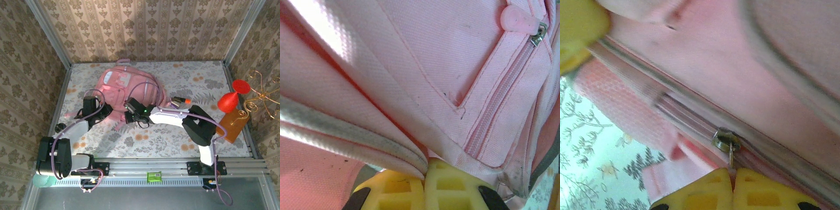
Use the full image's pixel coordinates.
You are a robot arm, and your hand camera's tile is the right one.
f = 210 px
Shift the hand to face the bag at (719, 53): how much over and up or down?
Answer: 0.6 centimeters left; 5.1 centimeters up
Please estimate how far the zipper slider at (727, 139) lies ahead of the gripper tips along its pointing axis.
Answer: 1.1 centimeters
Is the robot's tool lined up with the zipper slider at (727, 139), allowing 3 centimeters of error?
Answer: Yes
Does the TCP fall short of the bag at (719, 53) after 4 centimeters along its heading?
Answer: No
